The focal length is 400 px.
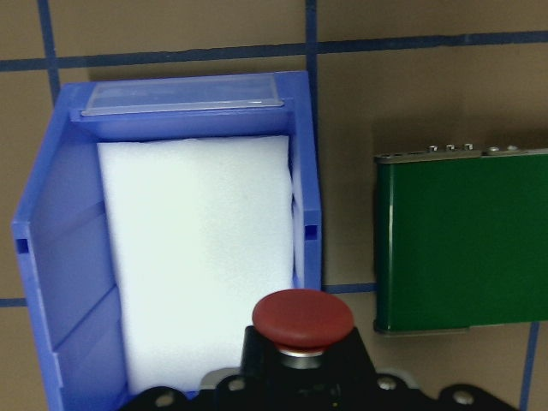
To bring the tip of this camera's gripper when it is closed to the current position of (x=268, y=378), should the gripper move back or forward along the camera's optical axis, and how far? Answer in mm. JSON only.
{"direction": "back", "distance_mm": 25}

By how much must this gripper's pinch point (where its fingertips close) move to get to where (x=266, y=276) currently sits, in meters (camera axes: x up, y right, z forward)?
(-0.010, -0.022, 0.221)

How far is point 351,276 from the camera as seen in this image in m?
0.416

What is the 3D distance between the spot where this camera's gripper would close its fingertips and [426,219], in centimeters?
21.0

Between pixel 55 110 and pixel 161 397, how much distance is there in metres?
0.278

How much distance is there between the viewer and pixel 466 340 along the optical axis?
43.5cm

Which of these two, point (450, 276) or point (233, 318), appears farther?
point (233, 318)

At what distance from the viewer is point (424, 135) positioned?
1.249ft

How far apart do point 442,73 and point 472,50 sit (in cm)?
3.3

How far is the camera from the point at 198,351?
0.397m

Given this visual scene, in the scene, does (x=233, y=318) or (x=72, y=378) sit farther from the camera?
(x=233, y=318)

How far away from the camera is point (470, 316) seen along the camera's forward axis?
0.351 m

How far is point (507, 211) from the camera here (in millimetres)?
330

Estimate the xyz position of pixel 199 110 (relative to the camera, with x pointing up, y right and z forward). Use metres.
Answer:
(0.075, -0.060, 0.308)

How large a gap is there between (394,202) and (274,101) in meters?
0.127

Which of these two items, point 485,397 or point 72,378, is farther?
point 72,378

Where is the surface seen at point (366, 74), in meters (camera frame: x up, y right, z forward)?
(0.123, 0.084, 0.367)

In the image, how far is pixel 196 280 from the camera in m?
0.380

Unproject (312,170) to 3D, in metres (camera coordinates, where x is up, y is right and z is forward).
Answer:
(0.025, 0.025, 0.271)

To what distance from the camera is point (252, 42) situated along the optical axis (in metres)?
0.359

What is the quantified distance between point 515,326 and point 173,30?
0.462 metres

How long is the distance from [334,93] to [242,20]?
0.105 meters

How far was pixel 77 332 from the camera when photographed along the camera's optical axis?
30.9cm

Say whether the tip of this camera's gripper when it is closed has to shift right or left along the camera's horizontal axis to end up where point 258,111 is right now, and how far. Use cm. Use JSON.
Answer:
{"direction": "left", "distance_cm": 2.7}

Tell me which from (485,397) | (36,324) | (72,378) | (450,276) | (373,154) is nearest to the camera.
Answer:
(485,397)

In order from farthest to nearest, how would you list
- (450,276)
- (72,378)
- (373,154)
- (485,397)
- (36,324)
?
1. (373,154)
2. (450,276)
3. (72,378)
4. (36,324)
5. (485,397)

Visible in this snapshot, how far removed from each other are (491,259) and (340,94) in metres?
0.198
